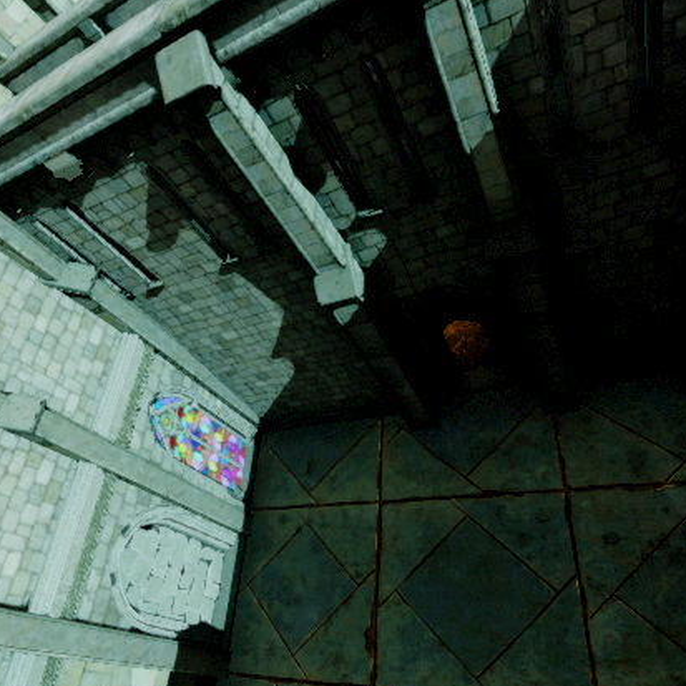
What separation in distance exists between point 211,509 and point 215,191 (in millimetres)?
7941

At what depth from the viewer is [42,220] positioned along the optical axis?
399 inches

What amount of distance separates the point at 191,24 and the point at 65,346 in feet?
22.8

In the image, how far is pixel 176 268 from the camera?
1110 centimetres

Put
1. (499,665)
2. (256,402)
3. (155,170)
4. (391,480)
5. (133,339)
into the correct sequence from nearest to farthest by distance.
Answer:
(155,170) → (499,665) → (133,339) → (391,480) → (256,402)

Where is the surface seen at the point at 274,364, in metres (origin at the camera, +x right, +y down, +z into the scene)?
(-1.80, 0.59, 13.65)

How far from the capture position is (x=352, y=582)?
489 inches

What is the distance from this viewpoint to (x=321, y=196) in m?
9.33

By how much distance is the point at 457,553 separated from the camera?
11779 mm

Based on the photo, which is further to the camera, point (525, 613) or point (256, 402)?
point (256, 402)

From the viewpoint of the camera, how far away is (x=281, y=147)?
8.55m

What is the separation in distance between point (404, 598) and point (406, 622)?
0.47 metres

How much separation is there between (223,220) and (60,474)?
590cm

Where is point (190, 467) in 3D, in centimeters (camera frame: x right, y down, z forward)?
(-394, 321, 1323)

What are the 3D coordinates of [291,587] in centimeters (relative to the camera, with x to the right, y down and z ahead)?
(-132, 614, 1300)

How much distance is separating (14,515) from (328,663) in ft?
24.2

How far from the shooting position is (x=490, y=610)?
35.8 ft

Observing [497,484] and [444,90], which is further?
[497,484]

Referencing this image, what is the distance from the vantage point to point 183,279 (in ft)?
37.4

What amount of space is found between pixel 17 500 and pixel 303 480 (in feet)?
23.8

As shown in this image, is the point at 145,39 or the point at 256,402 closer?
the point at 145,39

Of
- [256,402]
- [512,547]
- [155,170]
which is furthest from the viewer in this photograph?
[256,402]

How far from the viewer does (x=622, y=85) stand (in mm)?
7533
